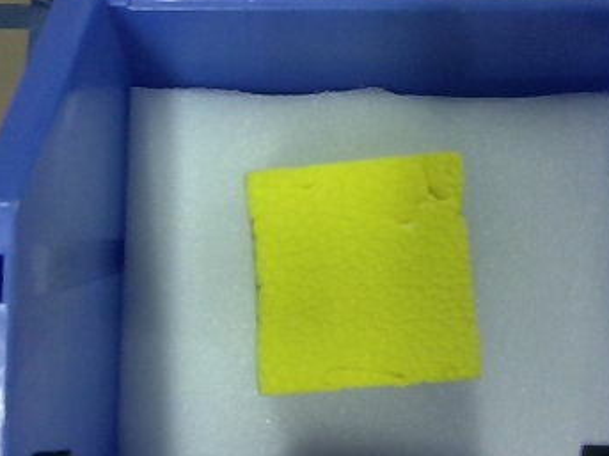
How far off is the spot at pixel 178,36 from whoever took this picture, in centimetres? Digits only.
25.2
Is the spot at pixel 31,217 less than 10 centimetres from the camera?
No.
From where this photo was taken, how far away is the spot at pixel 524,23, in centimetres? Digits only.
25.0
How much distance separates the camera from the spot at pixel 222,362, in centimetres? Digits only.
27.1
